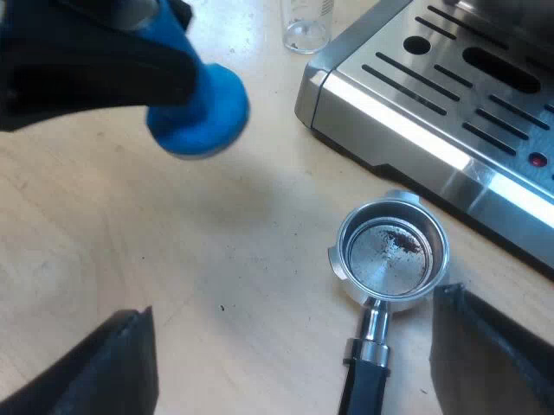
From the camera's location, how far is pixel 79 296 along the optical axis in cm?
34.4

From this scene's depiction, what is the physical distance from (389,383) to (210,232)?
0.15 metres

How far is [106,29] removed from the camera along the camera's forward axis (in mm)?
197

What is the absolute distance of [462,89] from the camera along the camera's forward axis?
350 mm

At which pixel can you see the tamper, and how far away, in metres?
(199,108), 0.237 metres

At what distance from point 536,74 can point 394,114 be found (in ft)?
0.34

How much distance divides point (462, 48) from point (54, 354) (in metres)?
0.33

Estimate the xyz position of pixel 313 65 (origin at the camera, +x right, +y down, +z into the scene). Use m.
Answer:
(0.020, -0.105, 0.368)

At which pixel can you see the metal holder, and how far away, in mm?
(391, 251), 305 mm

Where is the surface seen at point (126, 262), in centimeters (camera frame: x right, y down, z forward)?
(-10.6, 3.1, 35.5)

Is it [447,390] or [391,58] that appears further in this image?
[391,58]

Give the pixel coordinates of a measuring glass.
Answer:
(305, 22)

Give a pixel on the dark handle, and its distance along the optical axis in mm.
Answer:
[363,385], 280 mm

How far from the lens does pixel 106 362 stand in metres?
0.09

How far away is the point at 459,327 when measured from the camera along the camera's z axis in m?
0.10

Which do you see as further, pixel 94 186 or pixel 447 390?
pixel 94 186

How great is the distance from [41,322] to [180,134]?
6.87 inches

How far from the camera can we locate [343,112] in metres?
0.36

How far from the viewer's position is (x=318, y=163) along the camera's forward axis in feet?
1.29

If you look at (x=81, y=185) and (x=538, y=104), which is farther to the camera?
(x=81, y=185)

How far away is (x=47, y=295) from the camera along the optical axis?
345 millimetres
